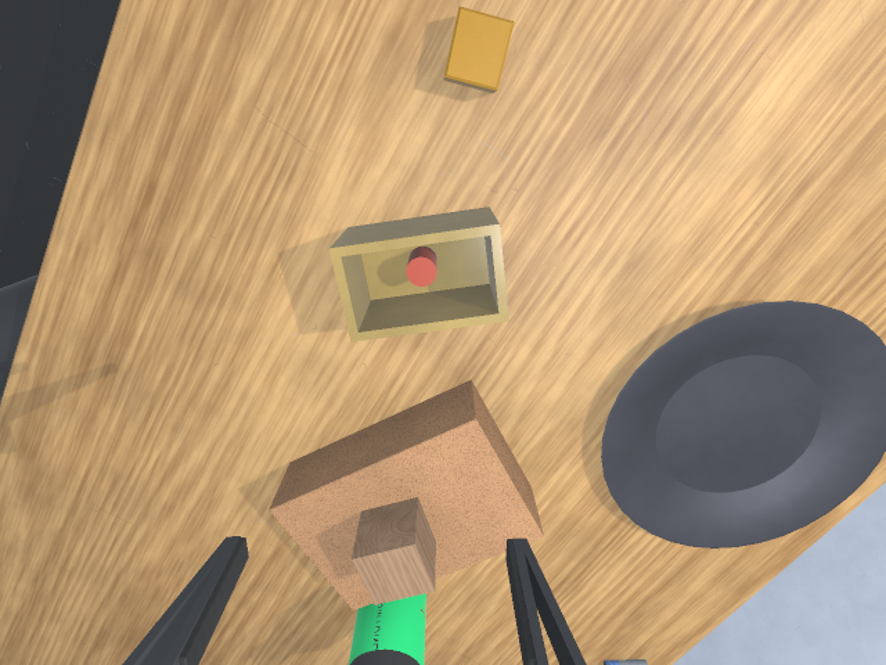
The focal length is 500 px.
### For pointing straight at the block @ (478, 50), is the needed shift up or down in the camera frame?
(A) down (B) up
B

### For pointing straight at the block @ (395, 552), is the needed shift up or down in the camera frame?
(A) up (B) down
B

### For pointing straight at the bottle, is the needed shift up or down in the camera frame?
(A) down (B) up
A

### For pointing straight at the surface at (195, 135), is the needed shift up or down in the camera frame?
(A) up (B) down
A

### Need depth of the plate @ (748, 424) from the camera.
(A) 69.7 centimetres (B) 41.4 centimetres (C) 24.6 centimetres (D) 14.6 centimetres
B

